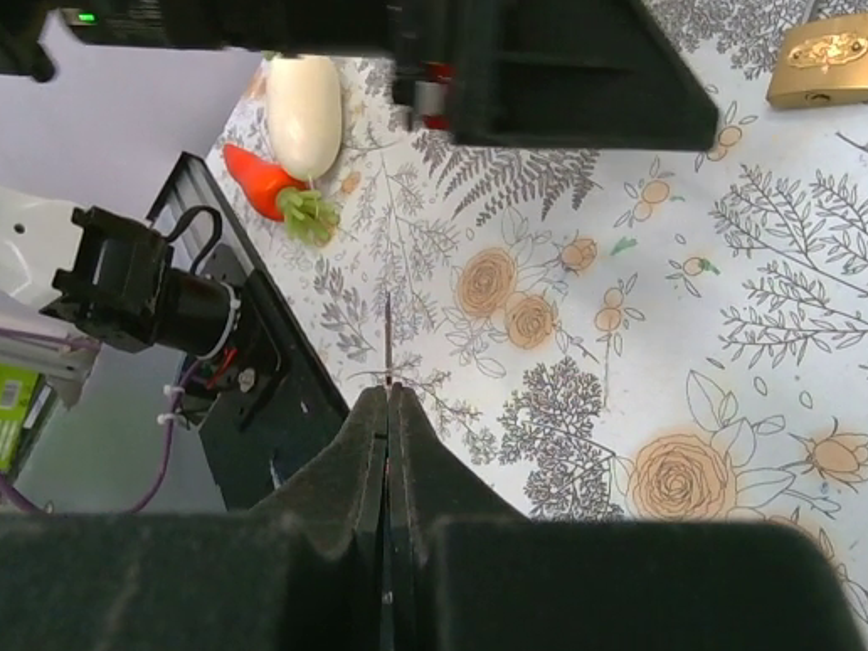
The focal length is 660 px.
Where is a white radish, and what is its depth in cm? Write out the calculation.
Location: (303, 83)
Opposite edges: (267, 121), (341, 116)
Size in pixels = √((341 - 267)² + (121 - 116)²) = 74 px
True size ≈ 5.5 cm
Depth = focal length · true size / size in pixels = 660 · 5.5 / 74 = 49.1 cm
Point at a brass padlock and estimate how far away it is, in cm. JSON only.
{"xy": [835, 58], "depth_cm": 24.2}
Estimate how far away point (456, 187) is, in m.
0.396
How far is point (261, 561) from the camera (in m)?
0.033
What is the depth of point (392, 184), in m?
0.447
